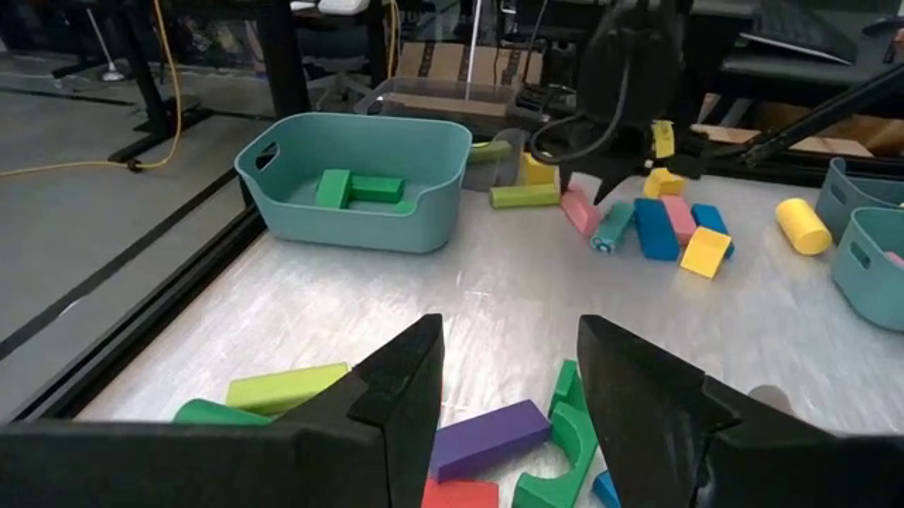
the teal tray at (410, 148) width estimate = 20 centimetres.
